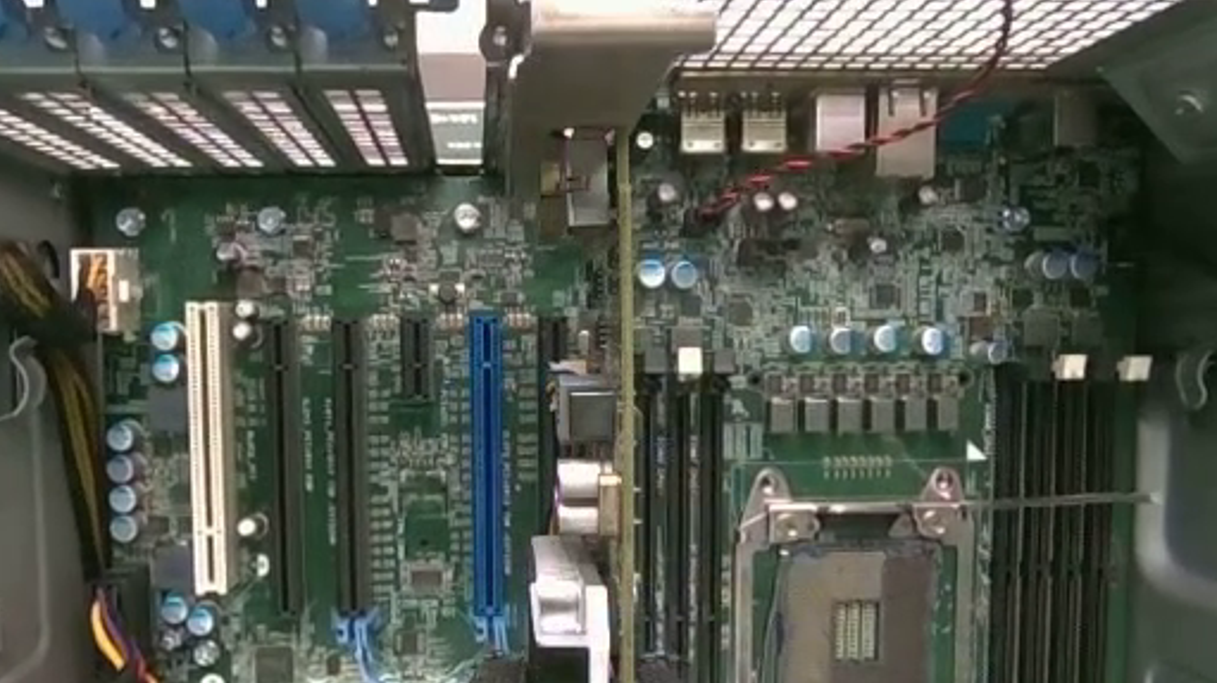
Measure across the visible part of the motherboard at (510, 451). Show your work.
Physical size ≈ 27.2 cm
Opposite edges: (107, 470), (994, 429)
Apparent size = √((994 - 107)² + (470 - 429)²) = 888 px
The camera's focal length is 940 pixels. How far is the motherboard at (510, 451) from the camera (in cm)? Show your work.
Depth = focal length · physical size / apparent size = 940 · 27.2 / 888 = 28.8 cm
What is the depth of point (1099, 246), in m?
0.29
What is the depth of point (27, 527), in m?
0.25
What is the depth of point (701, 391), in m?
0.28
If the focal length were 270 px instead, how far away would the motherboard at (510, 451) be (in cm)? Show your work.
Depth = focal length · physical size / apparent size = 270 · 27.2 / 888 = 8.3 cm
